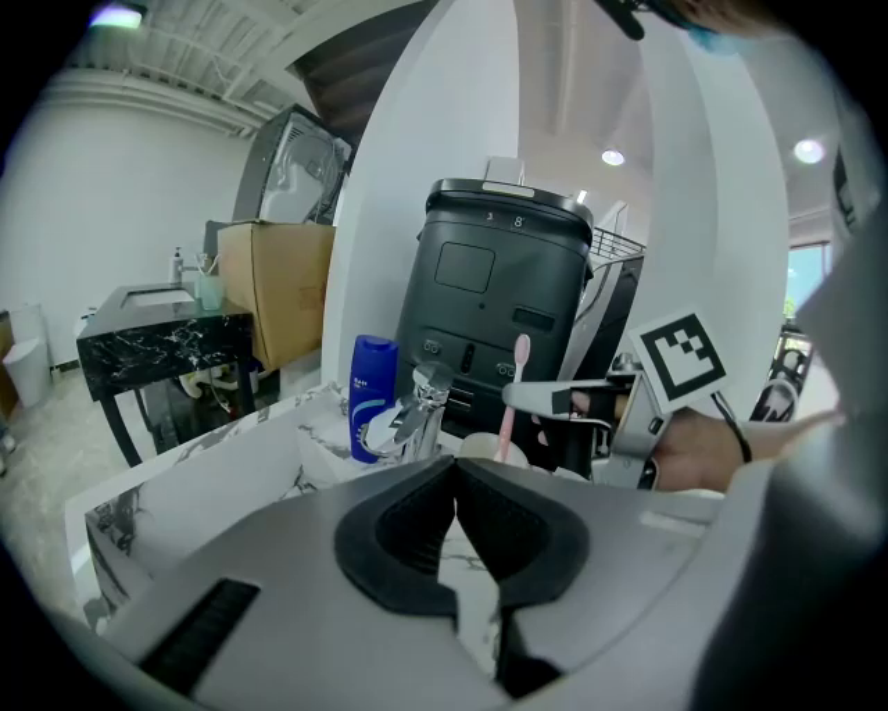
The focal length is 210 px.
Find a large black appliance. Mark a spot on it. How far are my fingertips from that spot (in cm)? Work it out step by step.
Where the fingertips would meet: at (462, 449), depth ≈ 11.0 cm
Large black appliance: at (493, 297), depth ≈ 55.0 cm
Forward = object depth - fingertip depth = 55.0 - 11.0 = 44.0 cm
Right of the fingertips ≈ 11.5 cm
Down from the fingertips ≈ -20.3 cm
Total distance = √(forward² + right² + down²) = √(44.0² + 11.5² + (-20.3)²) = 49.8 cm
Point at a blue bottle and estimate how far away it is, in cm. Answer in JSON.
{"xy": [372, 395], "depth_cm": 23.8}
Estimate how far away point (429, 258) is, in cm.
58.9
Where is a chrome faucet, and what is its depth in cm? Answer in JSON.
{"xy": [419, 410], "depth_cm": 20.9}
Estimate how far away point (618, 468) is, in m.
0.121
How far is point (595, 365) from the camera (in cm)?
66.2
